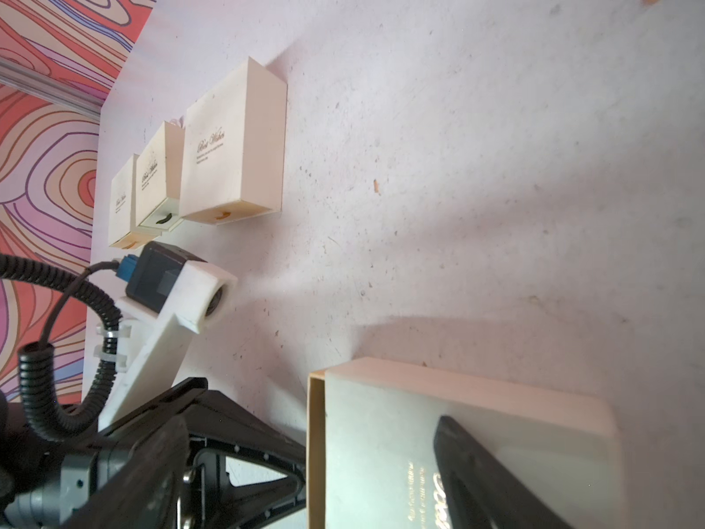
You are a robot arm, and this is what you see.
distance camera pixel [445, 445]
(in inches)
3.8 in
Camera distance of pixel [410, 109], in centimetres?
16.0 cm
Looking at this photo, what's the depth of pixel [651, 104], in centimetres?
11.2 cm
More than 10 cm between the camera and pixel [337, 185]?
Yes
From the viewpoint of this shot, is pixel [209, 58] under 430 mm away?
Yes
